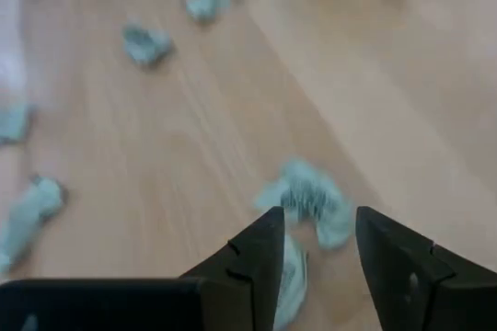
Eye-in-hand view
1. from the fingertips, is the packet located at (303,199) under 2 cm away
No
